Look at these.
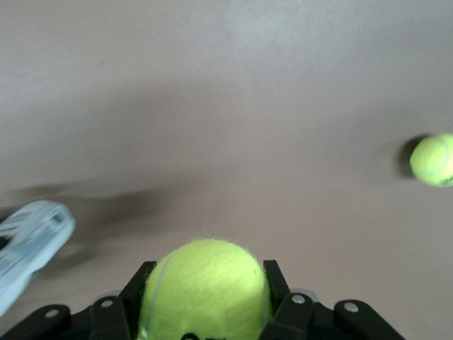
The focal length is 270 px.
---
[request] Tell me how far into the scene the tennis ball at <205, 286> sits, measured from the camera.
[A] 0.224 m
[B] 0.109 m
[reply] B
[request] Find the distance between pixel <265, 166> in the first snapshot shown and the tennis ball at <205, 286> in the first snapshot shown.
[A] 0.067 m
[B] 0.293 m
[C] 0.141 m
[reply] B
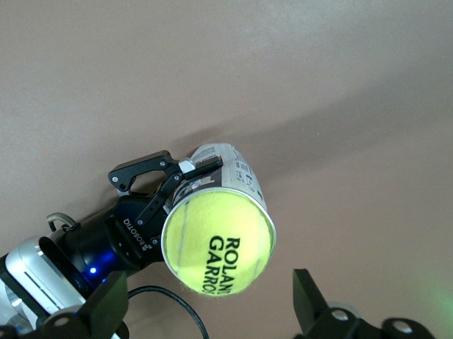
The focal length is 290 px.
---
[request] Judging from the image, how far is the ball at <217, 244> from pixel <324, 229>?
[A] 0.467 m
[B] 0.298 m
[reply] B
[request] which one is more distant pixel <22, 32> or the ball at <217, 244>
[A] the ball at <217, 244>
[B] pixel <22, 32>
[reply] B
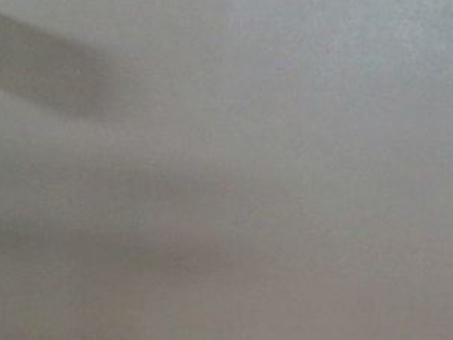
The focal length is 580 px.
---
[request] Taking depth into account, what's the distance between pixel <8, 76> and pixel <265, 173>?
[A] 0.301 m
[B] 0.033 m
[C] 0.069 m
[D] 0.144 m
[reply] A
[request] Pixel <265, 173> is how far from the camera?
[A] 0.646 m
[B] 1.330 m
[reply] A
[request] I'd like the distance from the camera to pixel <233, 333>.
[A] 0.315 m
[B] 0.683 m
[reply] B
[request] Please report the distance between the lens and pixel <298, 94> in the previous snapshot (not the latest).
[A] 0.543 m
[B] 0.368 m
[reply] B
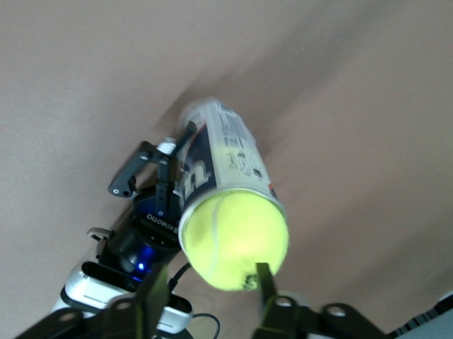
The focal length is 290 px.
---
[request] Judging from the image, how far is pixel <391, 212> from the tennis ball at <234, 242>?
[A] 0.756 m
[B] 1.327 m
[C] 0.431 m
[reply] C
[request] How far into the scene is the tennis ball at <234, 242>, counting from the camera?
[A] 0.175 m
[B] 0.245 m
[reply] A
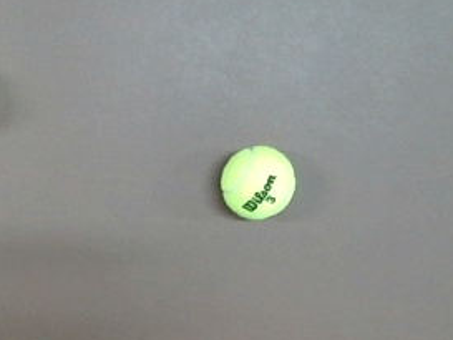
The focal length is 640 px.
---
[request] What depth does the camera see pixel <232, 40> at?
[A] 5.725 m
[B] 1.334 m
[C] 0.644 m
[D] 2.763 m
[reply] C
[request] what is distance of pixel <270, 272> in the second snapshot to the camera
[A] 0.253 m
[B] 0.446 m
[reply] B
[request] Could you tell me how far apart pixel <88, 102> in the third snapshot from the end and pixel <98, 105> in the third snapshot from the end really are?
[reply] 0.012 m
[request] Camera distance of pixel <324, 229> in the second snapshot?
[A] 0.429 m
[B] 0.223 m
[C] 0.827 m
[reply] A
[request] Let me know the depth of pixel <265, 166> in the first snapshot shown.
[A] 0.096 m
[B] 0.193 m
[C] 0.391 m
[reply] C
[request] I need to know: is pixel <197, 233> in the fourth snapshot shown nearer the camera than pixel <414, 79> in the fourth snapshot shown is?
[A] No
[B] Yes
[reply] B
